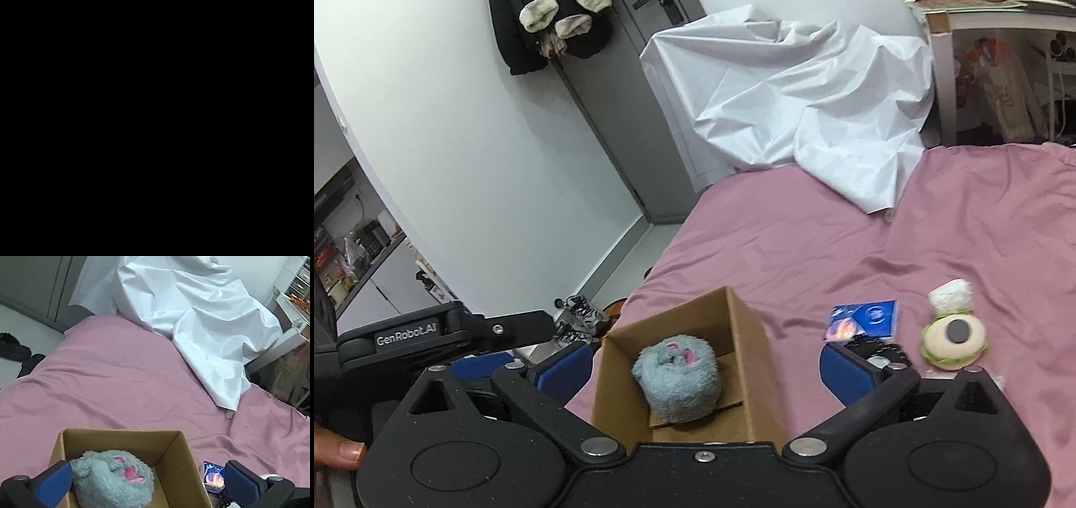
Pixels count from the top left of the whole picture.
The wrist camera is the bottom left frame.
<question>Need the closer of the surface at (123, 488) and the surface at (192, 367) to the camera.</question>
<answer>surface at (123, 488)</answer>
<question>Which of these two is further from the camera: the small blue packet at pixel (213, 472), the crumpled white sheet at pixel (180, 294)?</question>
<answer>crumpled white sheet</answer>
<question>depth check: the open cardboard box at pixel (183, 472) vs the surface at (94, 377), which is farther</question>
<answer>surface at (94, 377)</answer>
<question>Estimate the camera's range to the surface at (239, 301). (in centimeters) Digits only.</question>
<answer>79.1</answer>
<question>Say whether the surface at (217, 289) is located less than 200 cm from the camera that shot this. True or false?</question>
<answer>true</answer>
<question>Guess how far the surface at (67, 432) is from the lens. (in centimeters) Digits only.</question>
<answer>27.7</answer>
